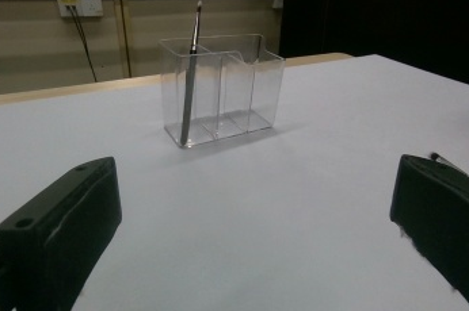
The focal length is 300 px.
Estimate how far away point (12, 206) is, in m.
0.236
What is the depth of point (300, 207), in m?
0.255
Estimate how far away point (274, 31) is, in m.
1.916
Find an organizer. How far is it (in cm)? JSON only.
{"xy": [237, 69], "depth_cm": 29.7}
